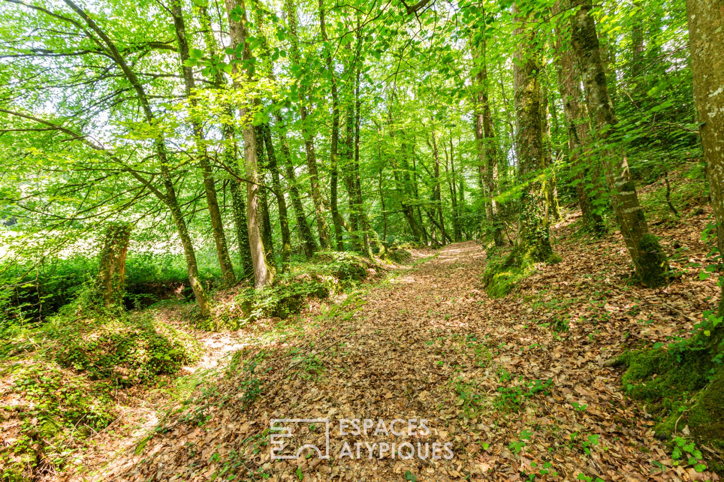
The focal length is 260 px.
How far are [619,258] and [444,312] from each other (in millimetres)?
3731

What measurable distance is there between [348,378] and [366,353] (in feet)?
2.55

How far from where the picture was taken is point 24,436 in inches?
149

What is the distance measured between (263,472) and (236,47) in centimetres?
476

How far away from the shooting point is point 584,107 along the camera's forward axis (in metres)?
7.41

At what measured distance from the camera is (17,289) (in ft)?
22.3

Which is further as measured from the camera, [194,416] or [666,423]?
[194,416]

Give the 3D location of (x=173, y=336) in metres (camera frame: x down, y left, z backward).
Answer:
(2.48, 4.88, -6.79)

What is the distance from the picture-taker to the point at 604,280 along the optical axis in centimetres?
491

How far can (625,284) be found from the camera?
4531 mm

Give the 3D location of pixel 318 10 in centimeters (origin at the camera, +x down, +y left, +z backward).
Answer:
(-916, 174, -1044)

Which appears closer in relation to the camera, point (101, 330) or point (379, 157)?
point (101, 330)

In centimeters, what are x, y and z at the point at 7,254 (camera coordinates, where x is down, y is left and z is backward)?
(34, 850, -629)

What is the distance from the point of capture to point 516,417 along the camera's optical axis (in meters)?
3.22

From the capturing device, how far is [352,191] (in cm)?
1327

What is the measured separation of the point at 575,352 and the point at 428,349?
7.57 ft

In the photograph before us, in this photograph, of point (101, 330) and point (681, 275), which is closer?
point (681, 275)

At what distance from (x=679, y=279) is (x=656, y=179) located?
6032mm

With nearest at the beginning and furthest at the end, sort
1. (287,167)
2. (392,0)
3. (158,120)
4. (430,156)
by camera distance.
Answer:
(392,0) < (158,120) < (287,167) < (430,156)

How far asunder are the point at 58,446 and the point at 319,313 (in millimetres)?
5545

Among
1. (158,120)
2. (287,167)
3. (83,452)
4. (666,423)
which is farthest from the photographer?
(287,167)

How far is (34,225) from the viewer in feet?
20.9

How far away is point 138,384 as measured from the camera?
18.7 ft
